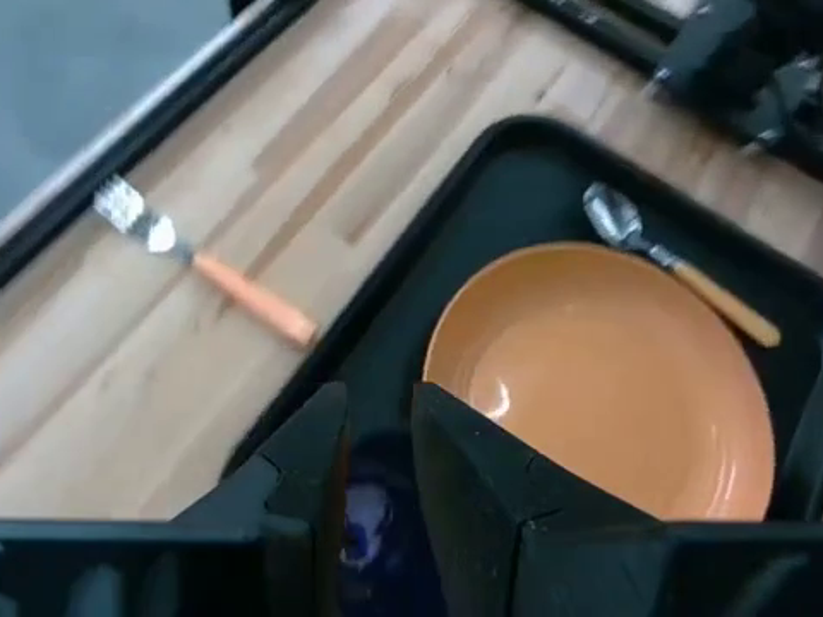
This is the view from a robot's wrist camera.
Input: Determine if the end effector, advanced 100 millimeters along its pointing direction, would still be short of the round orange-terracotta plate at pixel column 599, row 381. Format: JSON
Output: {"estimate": true}
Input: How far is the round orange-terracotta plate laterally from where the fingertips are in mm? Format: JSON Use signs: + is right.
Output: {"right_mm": 192}
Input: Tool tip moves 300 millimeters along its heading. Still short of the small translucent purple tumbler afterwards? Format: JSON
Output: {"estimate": false}
